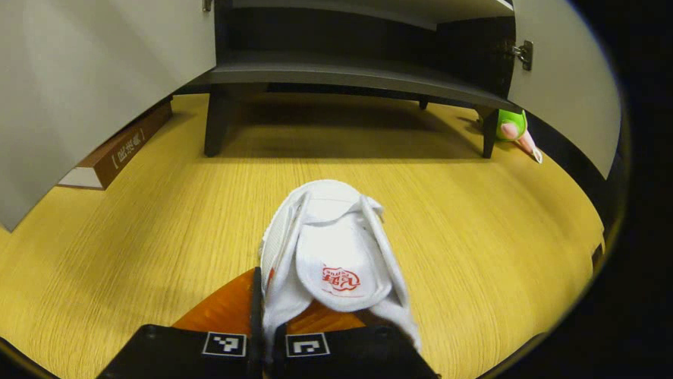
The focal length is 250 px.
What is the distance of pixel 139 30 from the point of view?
67mm

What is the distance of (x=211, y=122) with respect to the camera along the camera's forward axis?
254 millimetres

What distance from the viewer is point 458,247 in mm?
215

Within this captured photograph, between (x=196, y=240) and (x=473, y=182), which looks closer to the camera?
(x=196, y=240)

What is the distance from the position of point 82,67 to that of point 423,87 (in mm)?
307

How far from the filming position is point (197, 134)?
0.323 metres

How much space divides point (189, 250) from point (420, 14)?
0.611m

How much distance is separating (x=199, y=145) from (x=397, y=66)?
347 mm

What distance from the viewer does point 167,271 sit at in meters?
0.148

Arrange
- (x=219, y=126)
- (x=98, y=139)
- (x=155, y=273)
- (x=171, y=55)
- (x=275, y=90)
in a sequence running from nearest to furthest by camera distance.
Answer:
(x=98, y=139), (x=171, y=55), (x=155, y=273), (x=219, y=126), (x=275, y=90)

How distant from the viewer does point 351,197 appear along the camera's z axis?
0.188 m

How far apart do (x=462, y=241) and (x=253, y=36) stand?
1.666 ft

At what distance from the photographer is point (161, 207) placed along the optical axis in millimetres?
199

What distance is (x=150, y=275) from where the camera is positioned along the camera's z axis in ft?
0.459

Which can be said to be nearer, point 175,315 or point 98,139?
point 98,139

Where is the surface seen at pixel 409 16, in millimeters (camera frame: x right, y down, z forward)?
(196, -414, 390)

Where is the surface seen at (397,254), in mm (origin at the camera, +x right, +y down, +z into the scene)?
(56, 64, 203)

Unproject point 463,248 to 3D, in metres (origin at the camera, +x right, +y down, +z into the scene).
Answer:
(0.130, 0.068, 0.213)

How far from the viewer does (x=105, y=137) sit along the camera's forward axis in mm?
66

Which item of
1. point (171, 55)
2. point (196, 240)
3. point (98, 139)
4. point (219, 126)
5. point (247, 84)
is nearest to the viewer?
point (98, 139)

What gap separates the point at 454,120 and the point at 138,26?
23.49 inches

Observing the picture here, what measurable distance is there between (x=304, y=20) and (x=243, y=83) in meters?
0.285
